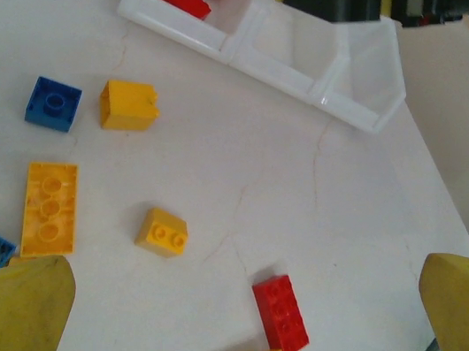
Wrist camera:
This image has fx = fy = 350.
If I tell the robot to shift its gripper rightward in the camera frame, will that help it reach the yellow lego at 164,236?
no
Suppose the picture is reflected across a vertical line. Would the yellow lego at 164,236 then sit to the left or right of the orange lego at 49,210?
left
